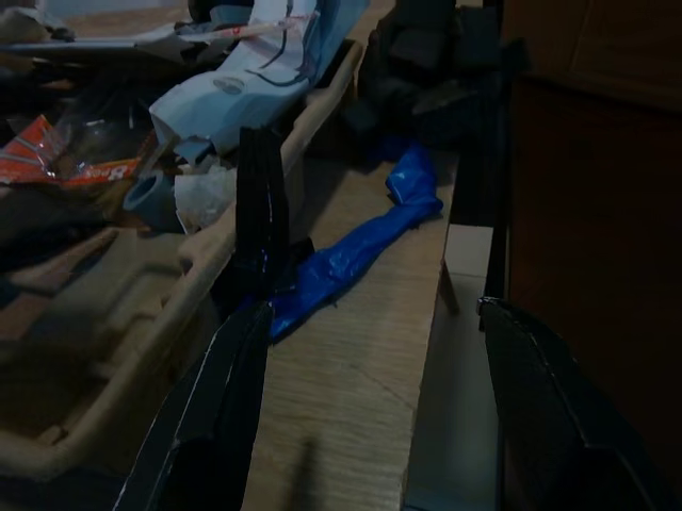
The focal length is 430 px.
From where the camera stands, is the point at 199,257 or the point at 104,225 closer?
the point at 199,257

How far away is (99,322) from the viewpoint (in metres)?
0.182

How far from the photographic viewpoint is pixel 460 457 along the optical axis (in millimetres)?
816

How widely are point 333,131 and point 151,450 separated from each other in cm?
20.5

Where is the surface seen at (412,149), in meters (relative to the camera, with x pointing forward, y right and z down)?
(0.215, 0.036, -0.050)

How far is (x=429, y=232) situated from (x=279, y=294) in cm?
7.8

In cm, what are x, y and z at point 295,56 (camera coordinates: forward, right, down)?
(22.8, -2.5, -10.3)

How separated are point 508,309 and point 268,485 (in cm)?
8.6

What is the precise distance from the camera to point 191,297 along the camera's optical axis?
0.430 feet

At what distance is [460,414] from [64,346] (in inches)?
32.90

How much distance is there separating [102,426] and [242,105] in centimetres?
14.7

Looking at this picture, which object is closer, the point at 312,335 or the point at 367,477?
the point at 367,477

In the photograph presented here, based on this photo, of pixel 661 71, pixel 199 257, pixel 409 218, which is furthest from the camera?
pixel 661 71

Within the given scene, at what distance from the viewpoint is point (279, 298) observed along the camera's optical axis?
0.545ft

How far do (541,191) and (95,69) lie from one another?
291 mm

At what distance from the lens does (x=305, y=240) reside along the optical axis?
0.607 ft

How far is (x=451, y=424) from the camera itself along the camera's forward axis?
860mm

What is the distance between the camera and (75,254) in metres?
0.217

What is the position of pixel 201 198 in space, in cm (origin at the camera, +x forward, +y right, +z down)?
(17.9, -5.8, -2.1)

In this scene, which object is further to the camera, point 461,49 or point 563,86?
point 563,86

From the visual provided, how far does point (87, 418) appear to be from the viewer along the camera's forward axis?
105mm

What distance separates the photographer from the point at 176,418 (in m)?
0.067

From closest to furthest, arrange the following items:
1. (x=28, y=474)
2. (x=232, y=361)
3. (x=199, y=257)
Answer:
1. (x=232, y=361)
2. (x=28, y=474)
3. (x=199, y=257)
